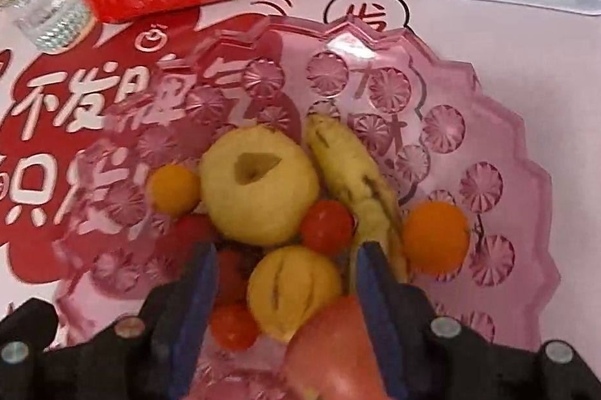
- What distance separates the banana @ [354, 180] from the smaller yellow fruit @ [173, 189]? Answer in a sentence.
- The smaller yellow fruit @ [173, 189] lies at a distance from the banana @ [354, 180] of about 10.3 centimeters.
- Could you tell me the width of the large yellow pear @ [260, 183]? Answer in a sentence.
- The width of the large yellow pear @ [260, 183] is 6.6 centimeters.
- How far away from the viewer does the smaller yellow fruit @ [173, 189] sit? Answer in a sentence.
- The distance between the lens and the smaller yellow fruit @ [173, 189] is 22.4 centimeters.
